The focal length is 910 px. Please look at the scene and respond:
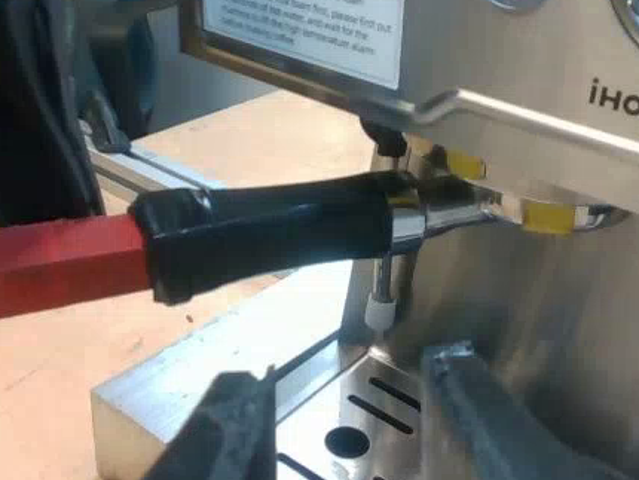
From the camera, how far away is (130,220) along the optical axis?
10.29 inches

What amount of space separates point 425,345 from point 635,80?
22.9 centimetres

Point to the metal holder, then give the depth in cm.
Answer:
[442,211], 30.3 cm

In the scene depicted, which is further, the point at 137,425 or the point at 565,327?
the point at 137,425

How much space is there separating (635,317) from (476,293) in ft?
0.22

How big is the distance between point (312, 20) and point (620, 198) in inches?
3.67

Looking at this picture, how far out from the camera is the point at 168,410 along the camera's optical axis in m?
0.40

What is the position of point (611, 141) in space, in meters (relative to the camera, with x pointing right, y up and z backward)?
(0.065, 0.022, -0.201)

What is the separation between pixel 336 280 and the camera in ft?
1.62

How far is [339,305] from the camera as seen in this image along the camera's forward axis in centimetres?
47.1

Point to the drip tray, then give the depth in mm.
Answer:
(144, 419), 390 mm

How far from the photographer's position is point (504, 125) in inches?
8.54

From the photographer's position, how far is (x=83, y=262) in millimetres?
249

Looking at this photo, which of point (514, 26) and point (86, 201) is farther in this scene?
point (86, 201)

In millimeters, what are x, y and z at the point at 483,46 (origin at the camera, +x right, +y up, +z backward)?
(39, 46, -213)

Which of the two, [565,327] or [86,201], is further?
[565,327]

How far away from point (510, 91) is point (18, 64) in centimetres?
12.7

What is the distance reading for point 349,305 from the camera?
43.3cm

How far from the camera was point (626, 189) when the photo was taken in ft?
0.67
